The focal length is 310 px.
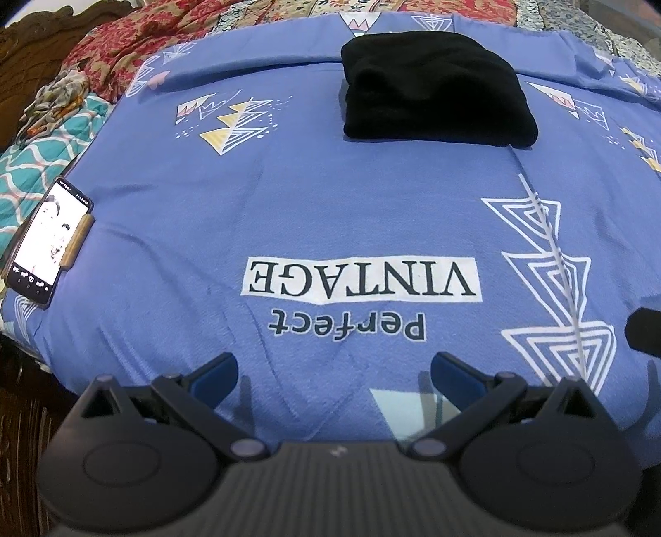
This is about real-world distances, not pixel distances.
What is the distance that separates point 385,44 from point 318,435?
0.398 meters

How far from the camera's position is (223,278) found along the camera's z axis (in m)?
0.219

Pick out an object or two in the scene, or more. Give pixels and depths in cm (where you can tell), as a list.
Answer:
- blue printed bedsheet (331,207): 24.4 cm
- phone (46,244)
- black pants (434,89): 23.7 cm

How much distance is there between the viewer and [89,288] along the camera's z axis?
0.240 meters

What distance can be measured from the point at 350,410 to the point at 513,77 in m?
0.361

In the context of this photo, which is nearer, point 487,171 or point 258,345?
point 258,345

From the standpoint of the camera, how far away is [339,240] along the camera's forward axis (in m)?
0.226

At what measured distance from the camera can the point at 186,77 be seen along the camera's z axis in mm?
469

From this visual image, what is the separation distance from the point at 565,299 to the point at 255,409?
0.217m

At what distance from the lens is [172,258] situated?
23.4cm

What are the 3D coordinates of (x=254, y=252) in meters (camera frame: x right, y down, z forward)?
(-0.065, -0.024, 0.229)

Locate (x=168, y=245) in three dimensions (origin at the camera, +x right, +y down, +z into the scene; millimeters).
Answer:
(-153, -35, 244)

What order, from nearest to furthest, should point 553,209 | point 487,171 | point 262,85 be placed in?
point 553,209
point 487,171
point 262,85

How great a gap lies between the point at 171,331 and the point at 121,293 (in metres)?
0.082

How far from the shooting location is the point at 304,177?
0.266m

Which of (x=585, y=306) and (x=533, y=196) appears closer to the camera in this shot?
(x=585, y=306)

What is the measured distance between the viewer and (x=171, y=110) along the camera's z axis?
1.402 ft

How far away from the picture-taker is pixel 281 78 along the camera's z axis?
0.408 metres
